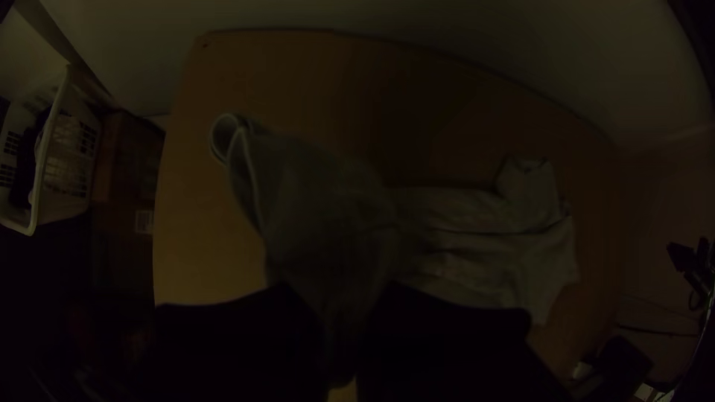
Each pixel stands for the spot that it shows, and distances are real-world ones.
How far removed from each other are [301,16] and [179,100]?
0.23 metres

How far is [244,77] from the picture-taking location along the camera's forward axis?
12.36 inches

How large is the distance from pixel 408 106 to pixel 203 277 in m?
0.36

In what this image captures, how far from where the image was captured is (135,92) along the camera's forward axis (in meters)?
0.48

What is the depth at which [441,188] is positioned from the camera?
326mm

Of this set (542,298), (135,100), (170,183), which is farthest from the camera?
(135,100)

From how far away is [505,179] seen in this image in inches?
13.82

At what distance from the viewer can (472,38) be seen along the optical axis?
0.33 metres

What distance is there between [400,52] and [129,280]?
1039 mm

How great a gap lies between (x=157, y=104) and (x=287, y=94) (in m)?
0.54

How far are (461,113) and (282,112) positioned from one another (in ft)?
0.88

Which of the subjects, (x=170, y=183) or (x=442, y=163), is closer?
(x=170, y=183)

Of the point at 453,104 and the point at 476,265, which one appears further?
the point at 453,104

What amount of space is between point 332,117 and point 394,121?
84 mm

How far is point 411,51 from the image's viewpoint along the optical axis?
358mm

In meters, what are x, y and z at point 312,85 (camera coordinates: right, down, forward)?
(-0.040, -0.162, 0.326)

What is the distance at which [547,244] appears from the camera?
0.33 meters

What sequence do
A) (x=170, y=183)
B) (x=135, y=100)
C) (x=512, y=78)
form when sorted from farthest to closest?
1. (x=135, y=100)
2. (x=512, y=78)
3. (x=170, y=183)

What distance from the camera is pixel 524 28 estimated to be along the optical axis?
260 millimetres

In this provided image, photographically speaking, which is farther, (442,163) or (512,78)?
(512,78)

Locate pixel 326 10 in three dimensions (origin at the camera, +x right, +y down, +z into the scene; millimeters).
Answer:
(-23, -295, 309)

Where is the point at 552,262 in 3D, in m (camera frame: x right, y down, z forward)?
(0.370, 0.103, 0.330)

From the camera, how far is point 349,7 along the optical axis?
0.30 metres
